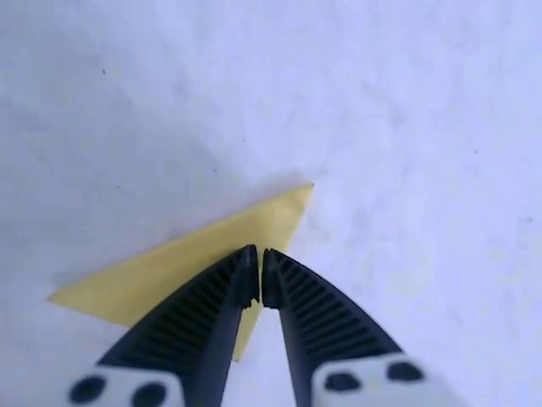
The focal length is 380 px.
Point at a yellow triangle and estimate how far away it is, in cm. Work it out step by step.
Pixel: (169, 272)
Edges: (84, 312), (302, 212)
Size in pixels = sqrt((302 - 84)^2 + (312 - 212)^2) = 240 px
Real size ≈ 8.6 cm
Depth = focal length * real size / size in pixels = 380 * 8.6 / 240 = 13.6 cm
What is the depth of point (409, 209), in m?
0.14
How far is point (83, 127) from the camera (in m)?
0.13
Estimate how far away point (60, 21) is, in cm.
12.0
